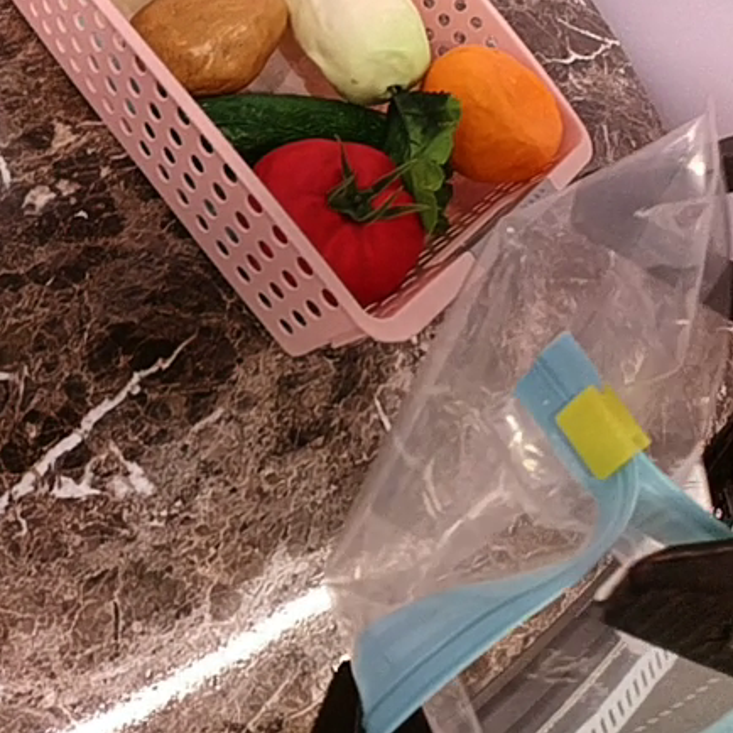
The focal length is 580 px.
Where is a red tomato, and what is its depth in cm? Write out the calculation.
Location: (365, 228)
Edge pixels: (303, 141), (408, 273)
Span in pixels = sqrt((408 - 303)^2 + (273 - 141)^2) = 169 px
Real span: about 7.1 cm
Distance from the camera = focal length * real span / span in pixels = 580 * 7.1 / 169 = 24.4 cm
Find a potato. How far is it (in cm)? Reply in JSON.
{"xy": [215, 26], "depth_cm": 22.5}
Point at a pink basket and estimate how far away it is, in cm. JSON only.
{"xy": [249, 237], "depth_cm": 22.1}
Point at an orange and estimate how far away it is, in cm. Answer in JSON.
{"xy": [509, 135], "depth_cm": 25.8}
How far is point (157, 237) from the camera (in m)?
0.255
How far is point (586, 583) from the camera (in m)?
0.338
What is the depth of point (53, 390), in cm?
22.1
